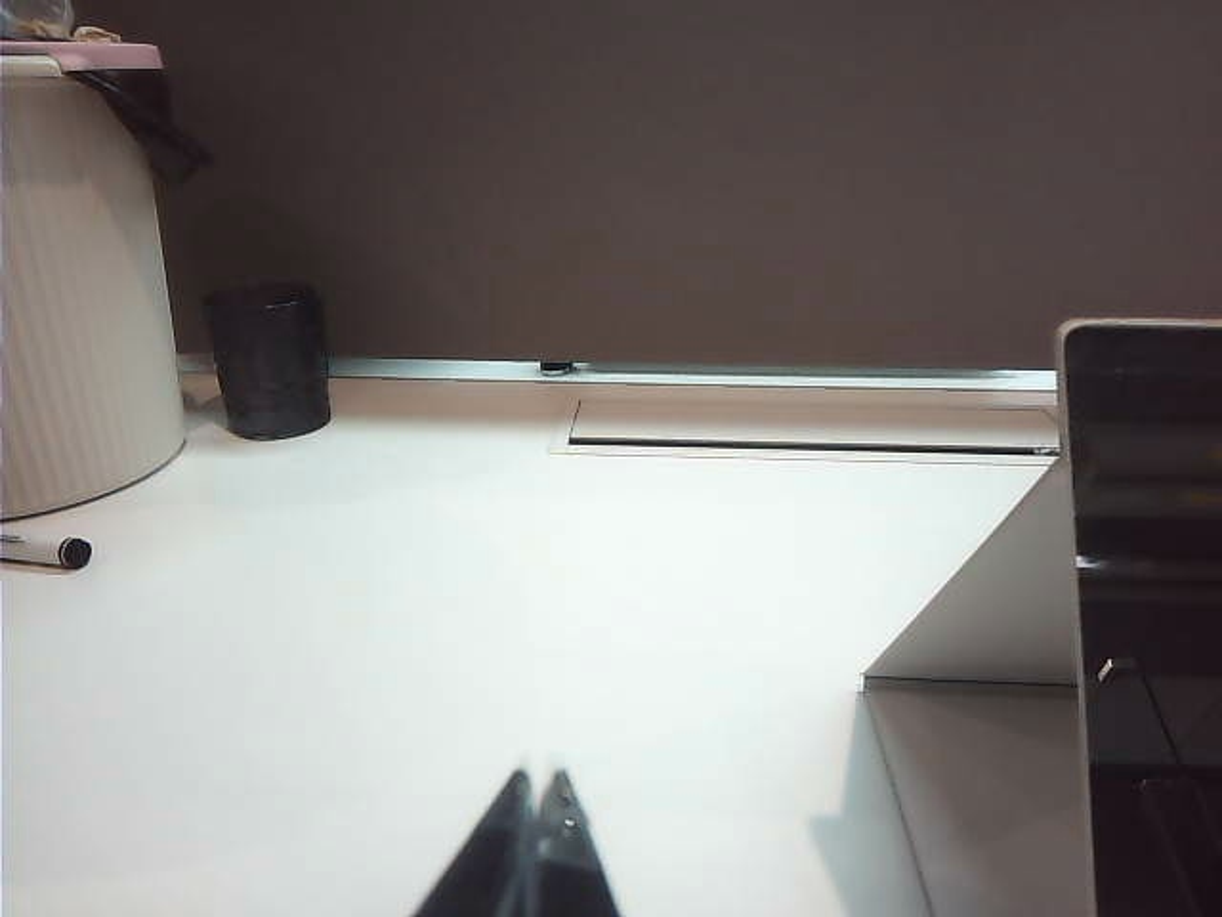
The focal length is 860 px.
The white ribbed container — depth in inches? Answer in JSON.
Answer:
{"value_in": 20.9}
What is the longest dimension of the black cup in inches? Answer in JSON.
Answer:
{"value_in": 4.5}
For this image, determine the depth of the black cup. Use inches. Answer in JSON.
Answer:
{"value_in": 24.3}
